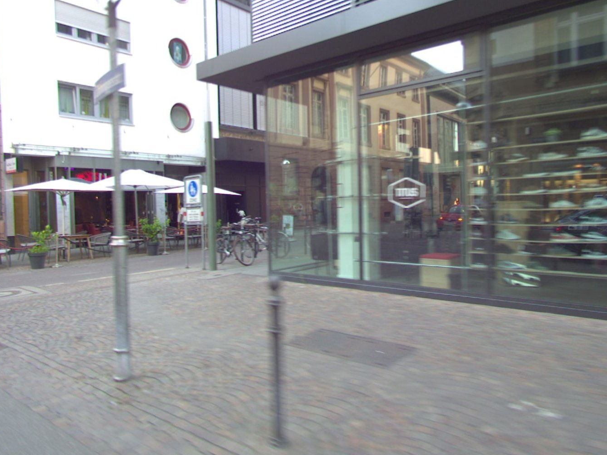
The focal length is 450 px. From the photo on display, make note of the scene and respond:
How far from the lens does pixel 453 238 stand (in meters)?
10.9

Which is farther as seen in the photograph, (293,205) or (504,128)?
(293,205)

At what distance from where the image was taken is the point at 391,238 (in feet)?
28.2

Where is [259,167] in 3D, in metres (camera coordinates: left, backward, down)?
(2.33, -23.95, -3.06)

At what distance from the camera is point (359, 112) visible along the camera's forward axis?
7779mm

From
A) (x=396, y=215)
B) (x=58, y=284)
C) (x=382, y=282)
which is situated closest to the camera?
(x=382, y=282)

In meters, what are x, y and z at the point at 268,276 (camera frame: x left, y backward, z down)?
(0.70, -9.13, 0.95)

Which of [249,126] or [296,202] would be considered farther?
[296,202]

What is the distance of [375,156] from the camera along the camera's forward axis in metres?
7.51

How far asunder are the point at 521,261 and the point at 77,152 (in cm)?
1551

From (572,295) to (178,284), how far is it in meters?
6.52

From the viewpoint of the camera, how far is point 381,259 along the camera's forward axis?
300 inches

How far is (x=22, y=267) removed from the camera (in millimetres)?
12571

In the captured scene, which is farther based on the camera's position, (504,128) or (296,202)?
(296,202)

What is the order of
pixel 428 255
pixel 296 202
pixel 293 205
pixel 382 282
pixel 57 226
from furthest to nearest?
pixel 296 202, pixel 293 205, pixel 57 226, pixel 382 282, pixel 428 255

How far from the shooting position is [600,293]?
17.6 ft

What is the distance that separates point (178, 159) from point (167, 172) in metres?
1.46

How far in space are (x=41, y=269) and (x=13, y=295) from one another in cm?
448

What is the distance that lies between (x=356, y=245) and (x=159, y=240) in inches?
397

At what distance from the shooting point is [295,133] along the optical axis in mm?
25999

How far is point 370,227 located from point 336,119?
76.8 inches

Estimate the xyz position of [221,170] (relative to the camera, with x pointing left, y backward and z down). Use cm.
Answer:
(397, -2193, -270)

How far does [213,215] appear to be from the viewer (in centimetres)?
1014
